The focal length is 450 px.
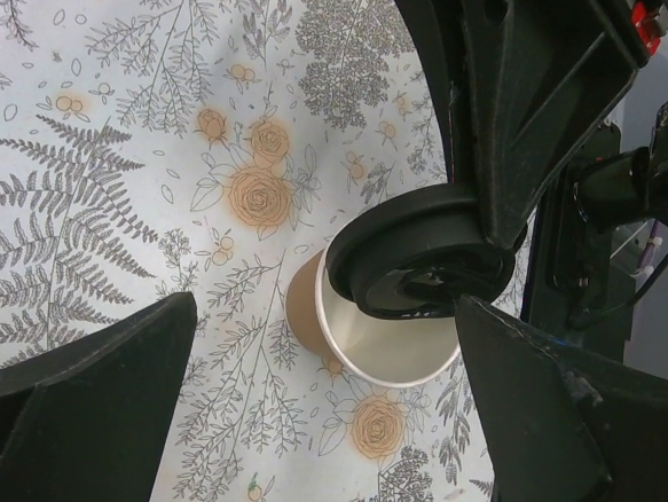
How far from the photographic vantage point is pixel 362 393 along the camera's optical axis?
0.301 meters

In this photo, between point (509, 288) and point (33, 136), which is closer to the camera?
point (33, 136)

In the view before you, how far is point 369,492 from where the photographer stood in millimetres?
291

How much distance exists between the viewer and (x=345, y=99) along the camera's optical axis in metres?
0.337

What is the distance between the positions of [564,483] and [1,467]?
93 millimetres

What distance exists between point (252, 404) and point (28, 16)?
0.857 feet

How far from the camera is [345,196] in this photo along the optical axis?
12.69 inches

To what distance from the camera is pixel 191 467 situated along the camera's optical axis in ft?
0.820

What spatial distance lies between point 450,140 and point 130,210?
0.186m

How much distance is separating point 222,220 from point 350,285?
0.123 meters

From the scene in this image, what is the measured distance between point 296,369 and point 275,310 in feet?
0.131

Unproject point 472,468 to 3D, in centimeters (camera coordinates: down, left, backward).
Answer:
(15.9, -10.1, -32.7)

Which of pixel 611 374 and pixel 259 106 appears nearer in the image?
pixel 611 374

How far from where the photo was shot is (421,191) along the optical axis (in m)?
0.168

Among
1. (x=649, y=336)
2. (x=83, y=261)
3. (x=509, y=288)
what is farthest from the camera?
(x=649, y=336)

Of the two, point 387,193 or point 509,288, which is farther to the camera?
point 509,288

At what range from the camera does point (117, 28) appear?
10.83 inches

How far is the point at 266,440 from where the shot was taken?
26.9 centimetres

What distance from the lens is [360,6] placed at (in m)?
0.359

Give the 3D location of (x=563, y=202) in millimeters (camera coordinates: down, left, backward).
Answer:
(-45, -210, -412)

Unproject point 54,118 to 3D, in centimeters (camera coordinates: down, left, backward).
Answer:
(-7.5, 15.9, -25.1)

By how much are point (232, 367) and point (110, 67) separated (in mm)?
196

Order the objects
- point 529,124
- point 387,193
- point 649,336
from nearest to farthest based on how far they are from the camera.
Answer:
point 529,124 → point 387,193 → point 649,336
